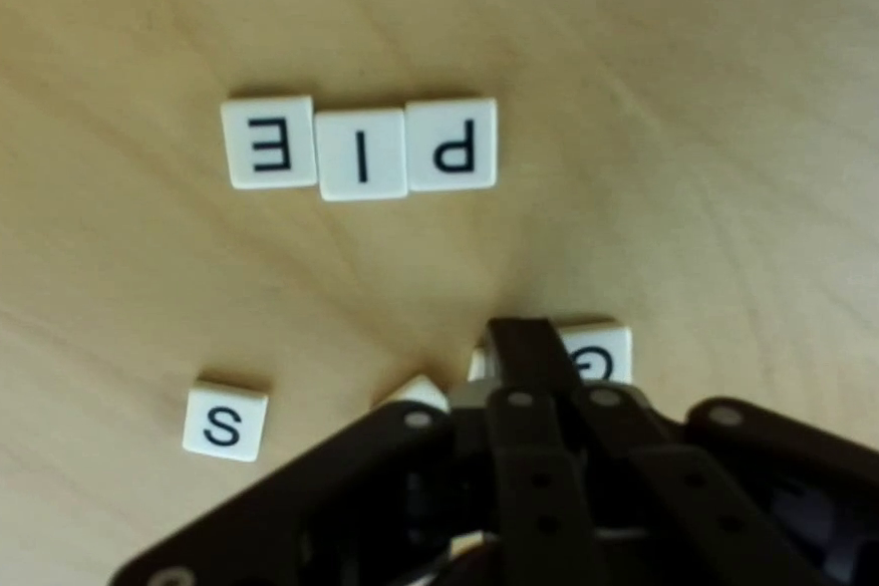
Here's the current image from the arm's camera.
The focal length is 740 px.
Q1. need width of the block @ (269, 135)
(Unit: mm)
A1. 18 mm

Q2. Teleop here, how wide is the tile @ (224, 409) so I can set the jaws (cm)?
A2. 1.8 cm

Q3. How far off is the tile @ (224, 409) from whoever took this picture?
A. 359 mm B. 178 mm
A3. B. 178 mm

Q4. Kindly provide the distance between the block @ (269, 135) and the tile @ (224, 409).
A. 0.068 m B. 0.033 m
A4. A. 0.068 m

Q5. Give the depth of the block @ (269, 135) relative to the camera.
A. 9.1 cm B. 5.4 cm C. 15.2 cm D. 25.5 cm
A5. C. 15.2 cm

